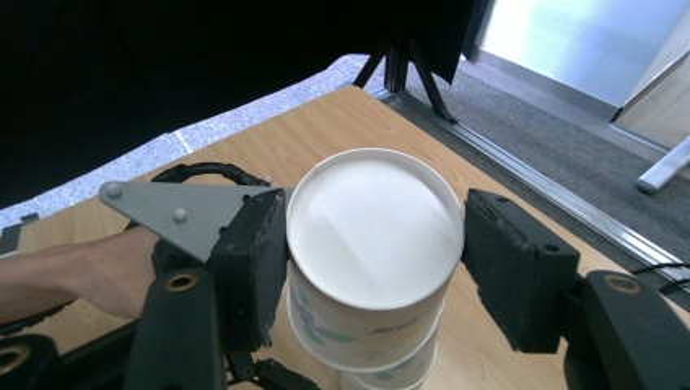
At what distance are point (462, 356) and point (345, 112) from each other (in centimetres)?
41.3

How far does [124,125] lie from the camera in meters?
1.222

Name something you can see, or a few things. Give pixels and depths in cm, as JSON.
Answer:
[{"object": "topmost cup", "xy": [370, 236], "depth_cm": 9.6}]

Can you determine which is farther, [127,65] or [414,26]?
[414,26]

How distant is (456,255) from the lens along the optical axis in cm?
9.3

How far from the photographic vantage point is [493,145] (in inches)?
58.46

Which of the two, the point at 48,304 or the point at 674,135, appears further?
the point at 674,135

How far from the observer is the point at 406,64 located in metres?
1.678

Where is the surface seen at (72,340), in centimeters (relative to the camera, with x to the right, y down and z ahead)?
(-27.9, 15.0, 36.1)

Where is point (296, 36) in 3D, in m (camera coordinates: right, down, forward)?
(-0.189, -0.634, 1.413)

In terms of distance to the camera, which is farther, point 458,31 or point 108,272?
point 458,31

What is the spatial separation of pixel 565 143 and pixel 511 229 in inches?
65.97

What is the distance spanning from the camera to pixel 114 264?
0.225m

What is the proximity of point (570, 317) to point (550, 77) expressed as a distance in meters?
1.927

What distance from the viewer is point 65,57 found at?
3.265 feet

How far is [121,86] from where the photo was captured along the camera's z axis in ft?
3.721

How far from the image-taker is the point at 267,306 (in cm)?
7.8
